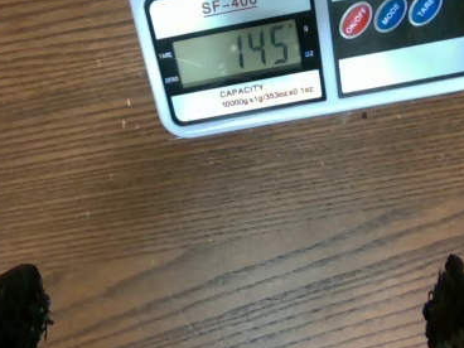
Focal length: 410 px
### With pixel columns counted from the left edge, is the centre column minus the scale seen at [313, 17]'s column positive or negative?
Negative

### To centre the scale seen at [313, 17] in the photo, should the camera be panned right or left?
Right

